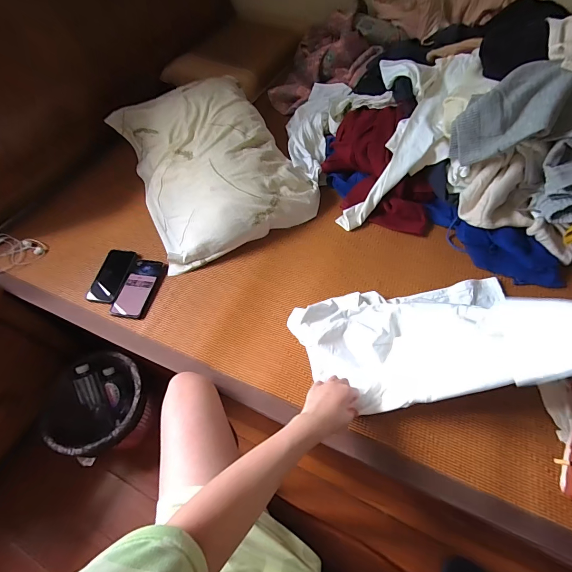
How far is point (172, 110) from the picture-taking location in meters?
1.035

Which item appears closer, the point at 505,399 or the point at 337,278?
the point at 505,399

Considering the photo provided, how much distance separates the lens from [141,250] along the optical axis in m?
0.882

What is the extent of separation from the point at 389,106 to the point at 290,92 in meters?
0.480

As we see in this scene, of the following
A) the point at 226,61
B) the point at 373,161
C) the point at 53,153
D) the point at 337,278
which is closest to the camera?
the point at 337,278

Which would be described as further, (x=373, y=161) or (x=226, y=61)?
(x=226, y=61)

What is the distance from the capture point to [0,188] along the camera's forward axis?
1.017m

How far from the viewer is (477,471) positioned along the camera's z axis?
1.818 feet

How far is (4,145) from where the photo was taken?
40.25 inches

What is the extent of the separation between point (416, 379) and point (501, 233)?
448 mm

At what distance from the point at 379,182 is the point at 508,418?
582mm

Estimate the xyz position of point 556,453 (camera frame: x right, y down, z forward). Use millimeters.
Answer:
(447, 278, 552)

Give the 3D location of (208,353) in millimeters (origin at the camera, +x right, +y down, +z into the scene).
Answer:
(-165, 143, 709)

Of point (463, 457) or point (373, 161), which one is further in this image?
point (373, 161)

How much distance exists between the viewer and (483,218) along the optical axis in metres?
0.760

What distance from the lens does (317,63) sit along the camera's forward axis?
1.180m

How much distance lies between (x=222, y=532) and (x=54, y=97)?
120.6 cm

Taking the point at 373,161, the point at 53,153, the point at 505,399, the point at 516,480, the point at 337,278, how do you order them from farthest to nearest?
the point at 53,153 → the point at 373,161 → the point at 337,278 → the point at 505,399 → the point at 516,480

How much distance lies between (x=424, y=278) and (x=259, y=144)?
0.601m

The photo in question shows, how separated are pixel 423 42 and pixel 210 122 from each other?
2.565 ft

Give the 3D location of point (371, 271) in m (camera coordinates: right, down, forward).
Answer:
(0.204, -0.034, 0.799)

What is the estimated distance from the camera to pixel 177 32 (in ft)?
4.071

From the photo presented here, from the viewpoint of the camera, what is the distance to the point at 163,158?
39.49 inches
